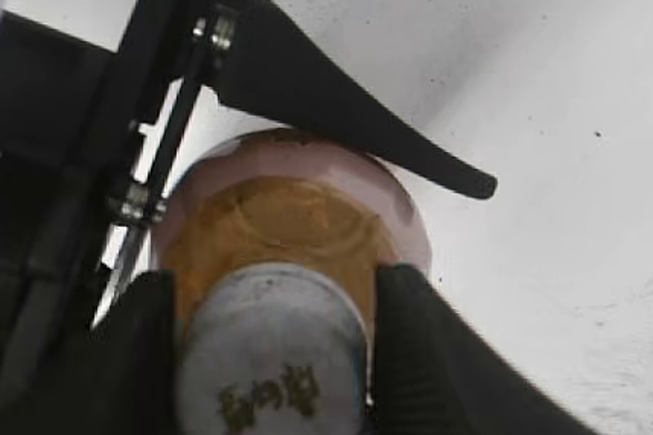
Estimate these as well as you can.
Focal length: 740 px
Query: Is 3.4 centimeters more than the distance from the fingertips to the cap located at (273, 393)? (yes/no)
Result: yes
